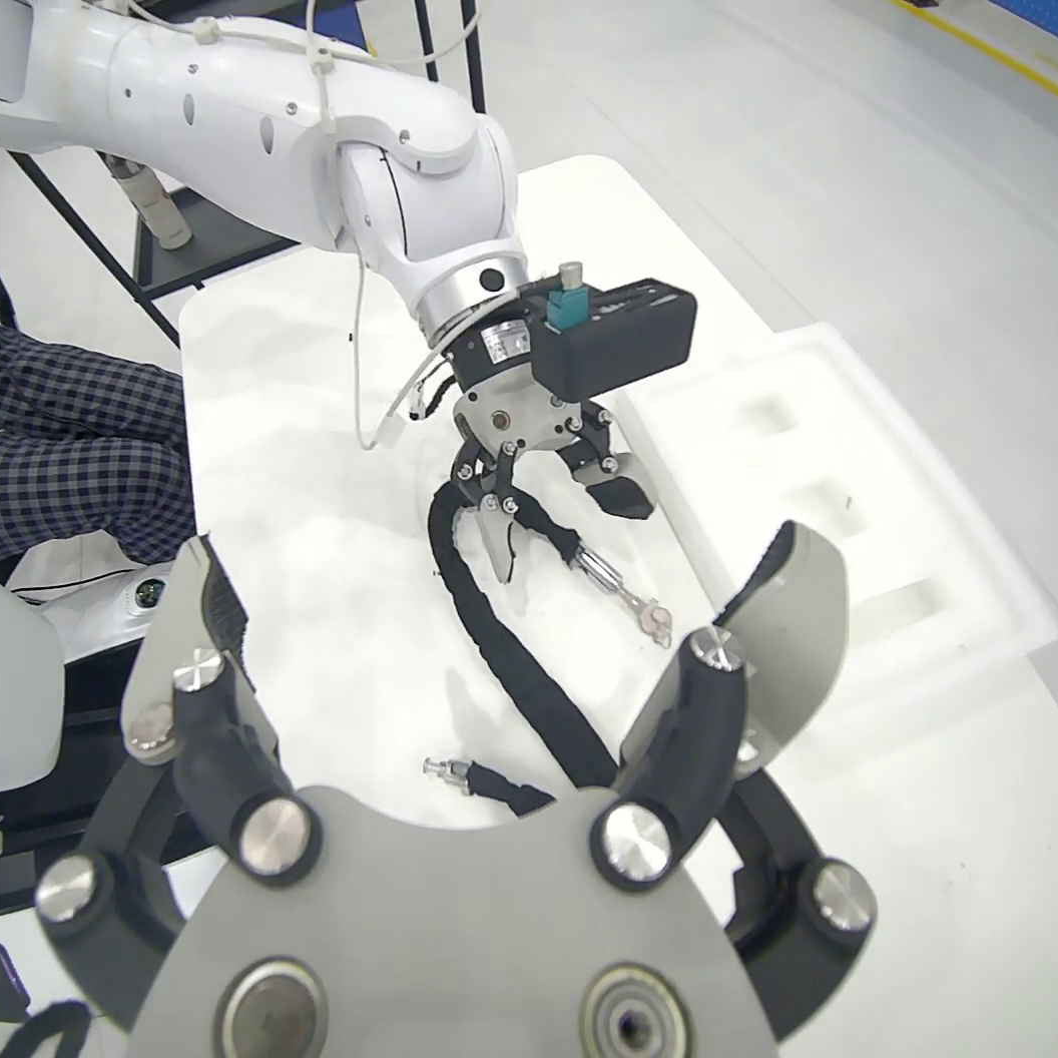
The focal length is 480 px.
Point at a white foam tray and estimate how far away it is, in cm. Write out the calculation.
Pixel: (767, 435)
Edges: (706, 365), (943, 687)
Apparent size = √((943 − 706)² + (687 − 365)²) = 400 px
Real size ≈ 29.8 cm
Depth = focal length × real size / apparent size = 480 × 29.8 / 400 = 35.8 cm
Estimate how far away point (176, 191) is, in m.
1.078
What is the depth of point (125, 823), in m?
0.069
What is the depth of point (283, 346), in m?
0.538
